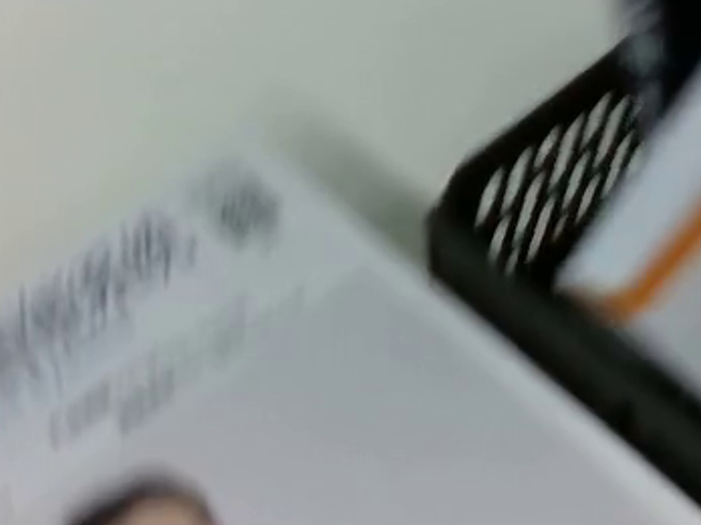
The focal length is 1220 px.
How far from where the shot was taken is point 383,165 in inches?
19.52

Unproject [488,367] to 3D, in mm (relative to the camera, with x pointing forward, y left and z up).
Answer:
(370, -42, -32)

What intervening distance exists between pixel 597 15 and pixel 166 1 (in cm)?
19.5

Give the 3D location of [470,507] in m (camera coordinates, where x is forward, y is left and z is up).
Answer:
(0.346, -0.034, -0.069)

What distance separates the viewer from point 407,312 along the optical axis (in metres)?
0.383

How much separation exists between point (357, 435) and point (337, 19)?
24.4 centimetres

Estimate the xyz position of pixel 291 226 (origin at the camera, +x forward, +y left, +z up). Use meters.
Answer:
(0.407, 0.020, 0.012)

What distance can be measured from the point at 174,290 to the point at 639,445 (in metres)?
0.155

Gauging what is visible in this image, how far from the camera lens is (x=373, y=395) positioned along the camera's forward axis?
0.369 m

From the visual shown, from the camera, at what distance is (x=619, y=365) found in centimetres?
33.6

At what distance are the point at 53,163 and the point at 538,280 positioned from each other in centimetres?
20.7

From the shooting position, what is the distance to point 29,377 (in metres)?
0.393

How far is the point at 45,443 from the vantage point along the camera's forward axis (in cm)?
37.5

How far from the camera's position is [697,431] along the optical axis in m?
0.323

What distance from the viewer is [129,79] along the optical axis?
531 millimetres

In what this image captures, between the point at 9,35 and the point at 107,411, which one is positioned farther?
the point at 9,35

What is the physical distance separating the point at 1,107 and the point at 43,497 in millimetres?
220

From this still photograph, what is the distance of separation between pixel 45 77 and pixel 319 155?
13.1cm

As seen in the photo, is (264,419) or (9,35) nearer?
(264,419)

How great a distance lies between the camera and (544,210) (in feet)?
1.362

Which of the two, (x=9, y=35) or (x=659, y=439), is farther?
(x=9, y=35)
